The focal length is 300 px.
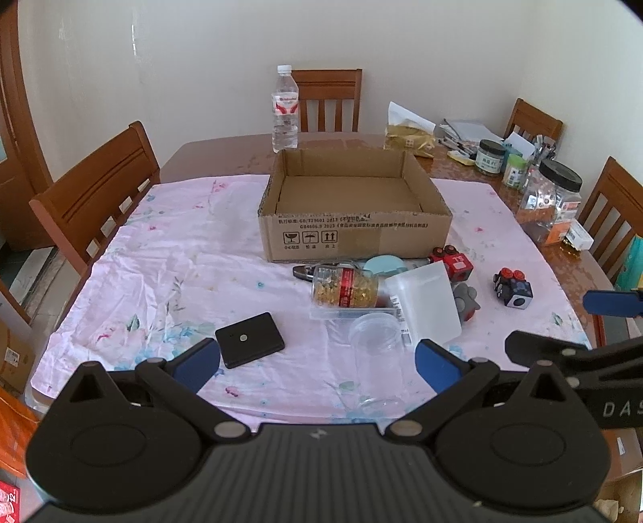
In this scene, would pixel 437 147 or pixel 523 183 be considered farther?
pixel 437 147

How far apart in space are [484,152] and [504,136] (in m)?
1.049

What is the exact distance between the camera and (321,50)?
3.627 ft

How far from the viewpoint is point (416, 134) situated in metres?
0.655

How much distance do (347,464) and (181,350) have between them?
0.299 meters

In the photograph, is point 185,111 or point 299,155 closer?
point 299,155

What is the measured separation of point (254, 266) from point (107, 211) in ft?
1.402

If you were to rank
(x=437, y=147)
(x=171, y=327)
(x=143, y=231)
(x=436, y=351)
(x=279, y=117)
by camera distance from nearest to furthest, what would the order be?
(x=436, y=351), (x=171, y=327), (x=143, y=231), (x=279, y=117), (x=437, y=147)

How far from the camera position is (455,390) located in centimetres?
7.4

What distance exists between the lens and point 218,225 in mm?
458

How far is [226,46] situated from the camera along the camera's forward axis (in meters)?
1.054

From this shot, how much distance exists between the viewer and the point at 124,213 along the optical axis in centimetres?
51.6

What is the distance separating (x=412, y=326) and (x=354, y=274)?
0.086m

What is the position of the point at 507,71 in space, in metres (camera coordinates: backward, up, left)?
(-1.100, 1.076, -1.024)

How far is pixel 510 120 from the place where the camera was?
1249 mm

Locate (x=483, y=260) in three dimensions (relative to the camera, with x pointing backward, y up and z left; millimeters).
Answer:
(-405, 15, -251)

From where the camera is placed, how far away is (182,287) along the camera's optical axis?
0.363 metres

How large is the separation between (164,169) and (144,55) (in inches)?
39.69

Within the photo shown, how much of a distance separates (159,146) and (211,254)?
1353 mm

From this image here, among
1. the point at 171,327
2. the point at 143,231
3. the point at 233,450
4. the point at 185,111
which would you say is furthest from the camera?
the point at 185,111

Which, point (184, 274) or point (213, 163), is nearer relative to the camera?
point (184, 274)

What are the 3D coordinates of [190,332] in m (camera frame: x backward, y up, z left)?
(-0.316, -0.071, 0.146)

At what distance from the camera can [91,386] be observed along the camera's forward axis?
0.070 meters
